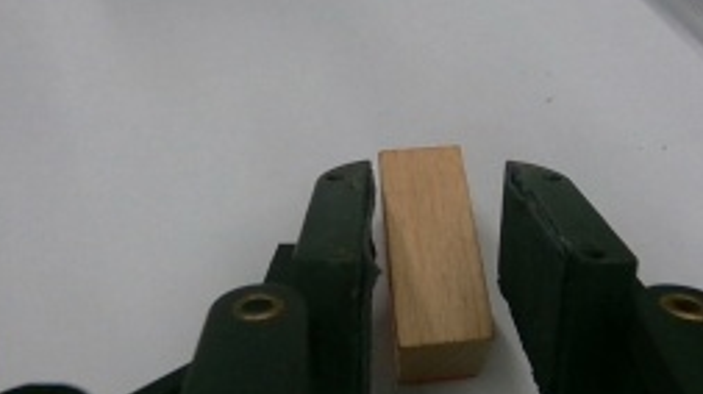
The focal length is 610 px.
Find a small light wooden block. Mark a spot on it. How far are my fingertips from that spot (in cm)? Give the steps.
Where the fingertips would meet: at (435, 209), depth ≈ 11.2 cm
Small light wooden block: at (443, 334), depth ≈ 8.3 cm
Ahead = object depth − fingertip depth = 8.3 − 11.2 = -2.9 cm
Right of the fingertips ≈ -0.1 cm
Down from the fingertips ≈ 1.5 cm
Straight-line distance = √(ahead² + right² + down²) = √((-2.9)² + (-0.1)² + 1.5²) = 3.3 cm
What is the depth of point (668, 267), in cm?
12.3
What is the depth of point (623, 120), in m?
0.14
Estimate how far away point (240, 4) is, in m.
0.16
